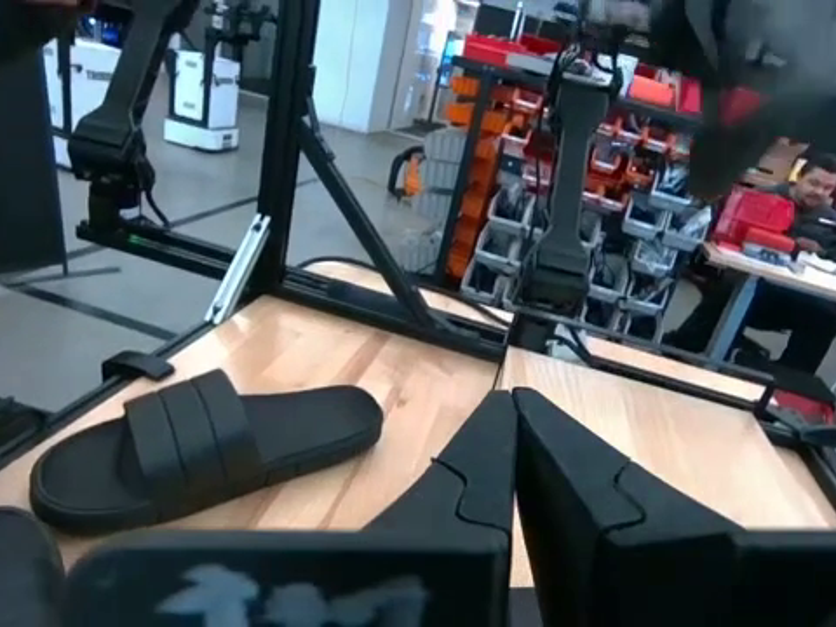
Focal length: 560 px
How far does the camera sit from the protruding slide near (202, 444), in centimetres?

Approximately 39.0 cm.

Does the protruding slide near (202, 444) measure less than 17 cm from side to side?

yes

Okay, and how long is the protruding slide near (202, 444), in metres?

I make the protruding slide near (202, 444) about 0.259 m.

